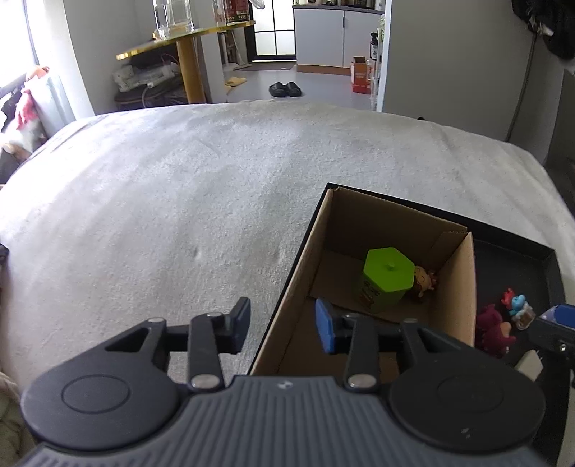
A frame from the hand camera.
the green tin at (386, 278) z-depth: 23.7 cm
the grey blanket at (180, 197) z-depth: 43.1 cm
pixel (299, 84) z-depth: 212.9 cm
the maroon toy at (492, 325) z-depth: 22.3 cm
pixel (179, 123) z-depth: 65.4 cm
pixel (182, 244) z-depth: 35.7 cm
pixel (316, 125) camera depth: 58.8 cm
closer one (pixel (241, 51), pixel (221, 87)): pixel (221, 87)
